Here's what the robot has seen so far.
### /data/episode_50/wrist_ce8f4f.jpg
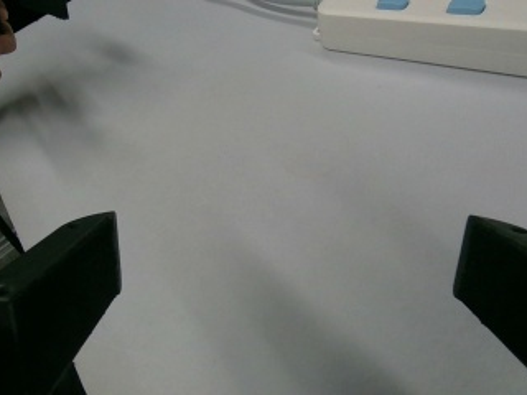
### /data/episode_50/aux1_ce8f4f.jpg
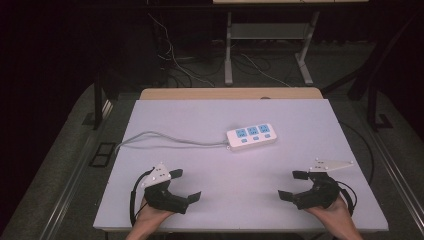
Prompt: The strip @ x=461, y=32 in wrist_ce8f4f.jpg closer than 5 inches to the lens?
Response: no

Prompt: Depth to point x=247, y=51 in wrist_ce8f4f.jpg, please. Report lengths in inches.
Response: 11.4 inches

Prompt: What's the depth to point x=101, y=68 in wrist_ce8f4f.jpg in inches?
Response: 13.4 inches

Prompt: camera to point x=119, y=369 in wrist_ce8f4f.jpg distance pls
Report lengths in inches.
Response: 6.4 inches

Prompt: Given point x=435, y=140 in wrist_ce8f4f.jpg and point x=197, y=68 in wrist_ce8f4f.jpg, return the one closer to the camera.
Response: point x=435, y=140 in wrist_ce8f4f.jpg

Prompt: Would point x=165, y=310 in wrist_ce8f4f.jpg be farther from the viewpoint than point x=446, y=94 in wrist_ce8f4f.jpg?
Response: no

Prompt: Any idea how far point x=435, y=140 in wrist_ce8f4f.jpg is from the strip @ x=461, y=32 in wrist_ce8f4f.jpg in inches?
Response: 2.6 inches

